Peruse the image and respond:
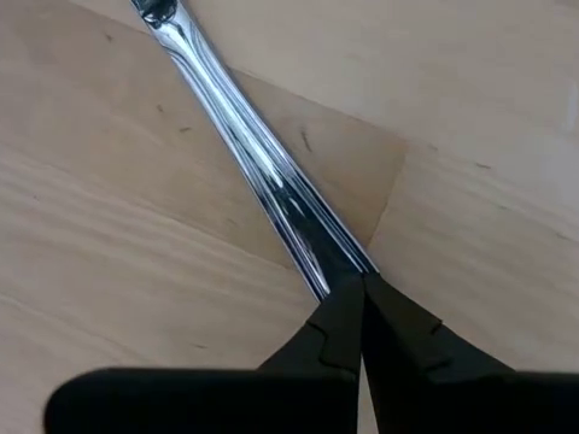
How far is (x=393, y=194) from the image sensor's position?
101 mm

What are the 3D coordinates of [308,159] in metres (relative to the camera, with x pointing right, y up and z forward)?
(0.005, 0.015, 0.102)

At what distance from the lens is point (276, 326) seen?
0.363 ft

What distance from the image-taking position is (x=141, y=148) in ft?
0.361

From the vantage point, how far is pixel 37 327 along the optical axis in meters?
0.124

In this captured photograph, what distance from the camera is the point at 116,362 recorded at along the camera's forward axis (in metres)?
0.121

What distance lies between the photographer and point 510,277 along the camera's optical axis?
0.099m

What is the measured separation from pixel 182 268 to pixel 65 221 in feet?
0.120

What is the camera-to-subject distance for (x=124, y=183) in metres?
0.112

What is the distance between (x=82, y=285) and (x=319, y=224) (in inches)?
2.85

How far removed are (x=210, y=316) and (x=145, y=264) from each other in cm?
2.4

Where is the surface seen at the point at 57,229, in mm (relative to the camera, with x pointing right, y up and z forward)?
(-67, -4, 118)

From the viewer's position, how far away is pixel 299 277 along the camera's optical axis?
0.107 meters

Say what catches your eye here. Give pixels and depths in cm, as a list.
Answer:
- handle (252,134): 10.3 cm

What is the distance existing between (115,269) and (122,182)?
0.083ft

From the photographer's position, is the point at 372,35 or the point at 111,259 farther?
the point at 111,259

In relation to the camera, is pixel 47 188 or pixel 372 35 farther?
pixel 47 188
